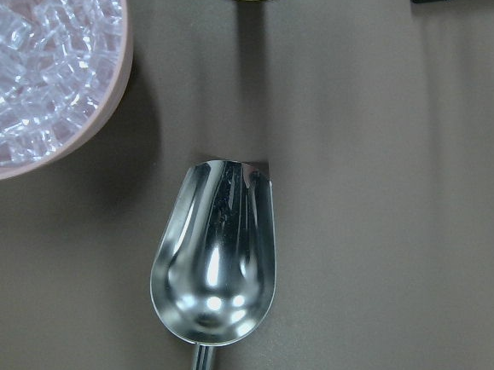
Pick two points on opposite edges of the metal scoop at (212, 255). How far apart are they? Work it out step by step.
Real size ≈ 16.2 cm
Edge pixels: (212, 161), (212, 361)
Size in the image = 361 − 161 = 200 px
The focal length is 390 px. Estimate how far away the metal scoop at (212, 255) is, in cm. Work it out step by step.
Distance from the camera = focal length × real size ÷ size in the image = 390 × 16.2 ÷ 200 = 31.6 cm
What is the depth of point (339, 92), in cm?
34.7
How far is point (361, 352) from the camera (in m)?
0.359
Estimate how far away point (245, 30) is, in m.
0.340
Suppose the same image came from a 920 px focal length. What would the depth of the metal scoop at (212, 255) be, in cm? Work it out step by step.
Distance from the camera = focal length × real size ÷ size in the image = 920 × 16.2 ÷ 200 = 74.5 cm
